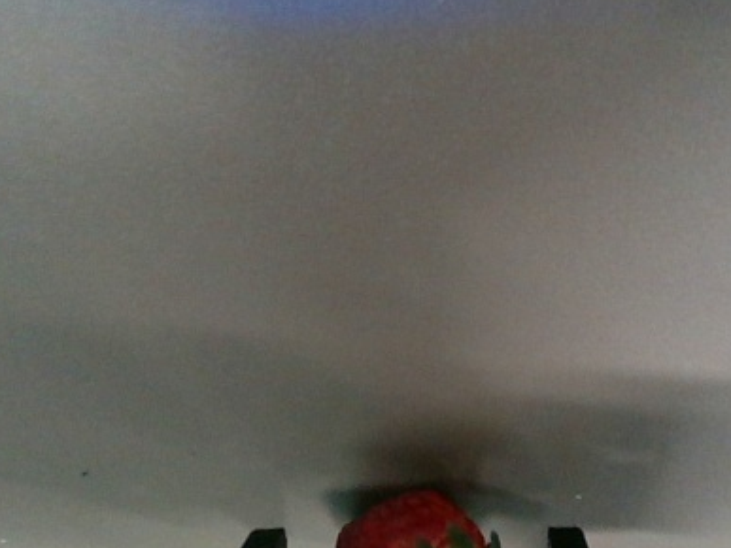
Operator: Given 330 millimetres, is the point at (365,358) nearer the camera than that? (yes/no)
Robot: Yes.
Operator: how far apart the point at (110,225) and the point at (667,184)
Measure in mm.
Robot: 89 millimetres.
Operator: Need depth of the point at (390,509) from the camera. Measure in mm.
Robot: 145 millimetres.
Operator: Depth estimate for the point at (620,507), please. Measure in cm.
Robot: 14.3 centimetres.
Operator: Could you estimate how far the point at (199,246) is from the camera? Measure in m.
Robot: 0.126 metres.
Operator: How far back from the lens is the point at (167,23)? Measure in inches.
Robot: 4.1 inches.
